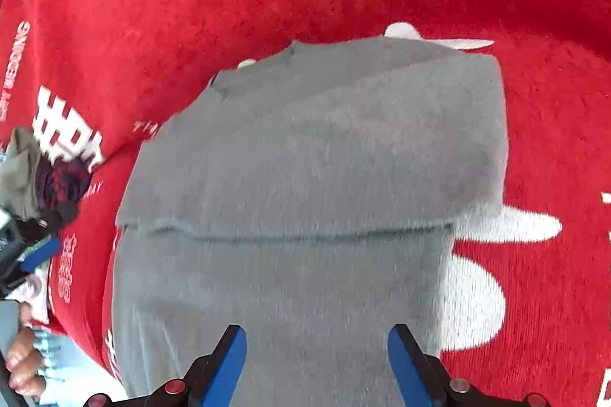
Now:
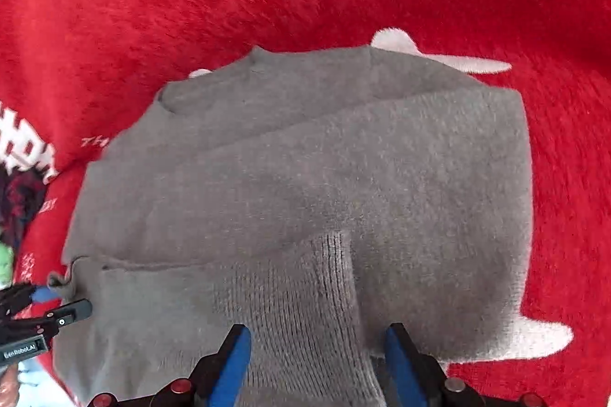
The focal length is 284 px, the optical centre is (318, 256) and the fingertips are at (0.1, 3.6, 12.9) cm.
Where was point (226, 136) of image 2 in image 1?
[272, 105]
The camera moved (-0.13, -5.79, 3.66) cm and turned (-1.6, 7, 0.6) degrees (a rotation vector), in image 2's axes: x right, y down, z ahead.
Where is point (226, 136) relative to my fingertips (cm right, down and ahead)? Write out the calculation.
Same point in image 1: (272, 105)
Lens distortion: too large to triangulate
Depth: about 20.3 cm
Right of the camera: about -7.4 cm
Down from the camera: about -9.6 cm
From the fingertips = (right, down, depth) - fingertips = (-7.4, -9.6, 20.3) - (0.1, 3.6, 12.9) = (-7.5, -13.2, 7.4) cm
If I closed now, would that point be between the fingertips? no
